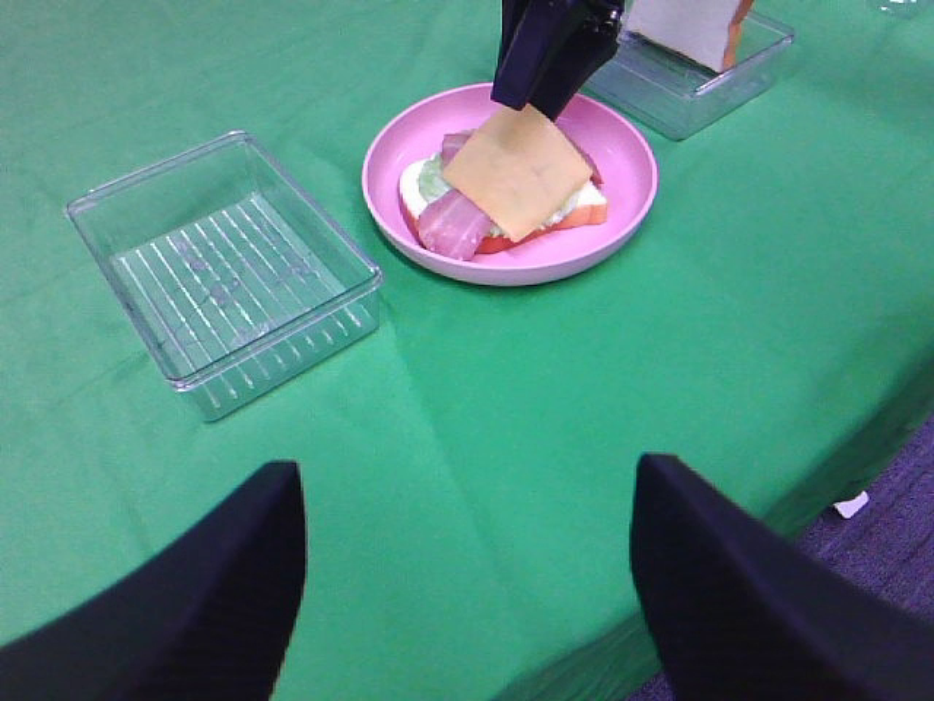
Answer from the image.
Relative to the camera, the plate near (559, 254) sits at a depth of 19.4 inches.
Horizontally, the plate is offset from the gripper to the right.
